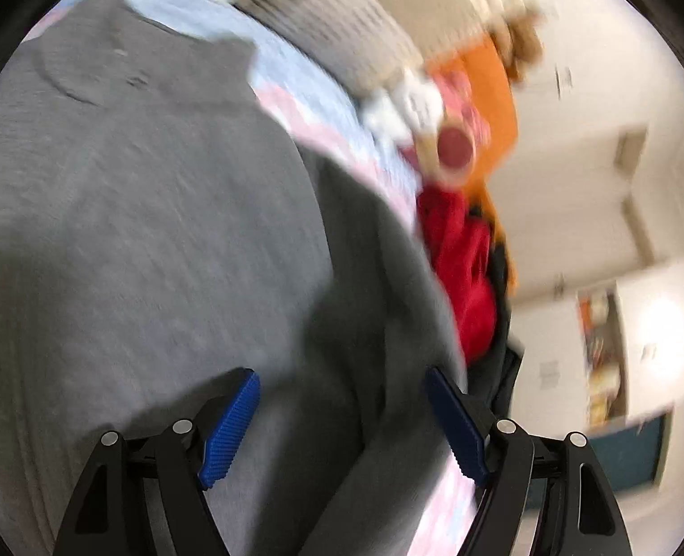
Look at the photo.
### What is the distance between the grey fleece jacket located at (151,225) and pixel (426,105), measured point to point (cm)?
around 52 cm

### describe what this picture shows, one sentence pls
A gripper with blue finger pads is over a grey garment spread on a pink and blue bed, with soft toys, a red cloth item and pillows behind it and a white-walled room in the background.

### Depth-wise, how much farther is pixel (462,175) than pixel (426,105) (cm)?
around 21 cm

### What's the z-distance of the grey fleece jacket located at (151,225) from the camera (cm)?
around 9 cm

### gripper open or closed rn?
open, fingers apart

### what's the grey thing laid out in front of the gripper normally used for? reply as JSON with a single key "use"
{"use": "worn on the upper body to keep warm"}

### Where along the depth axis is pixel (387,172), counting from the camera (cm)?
around 43 cm

